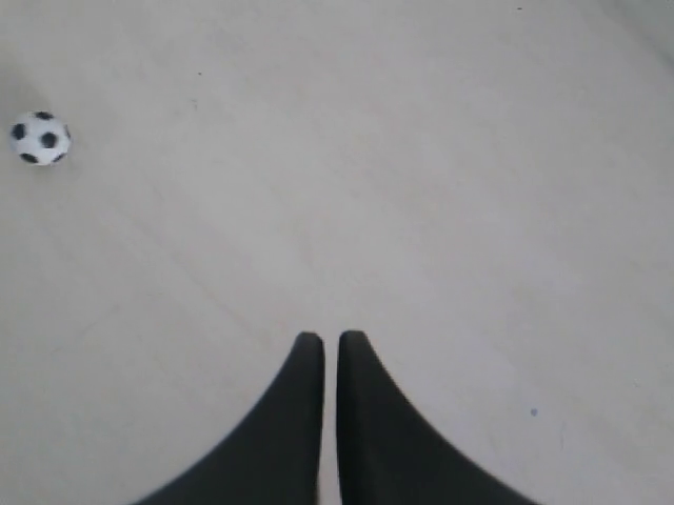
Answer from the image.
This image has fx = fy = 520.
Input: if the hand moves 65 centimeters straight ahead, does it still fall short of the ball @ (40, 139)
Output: no
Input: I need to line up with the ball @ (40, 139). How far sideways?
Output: Just about 8.0 inches to the left.
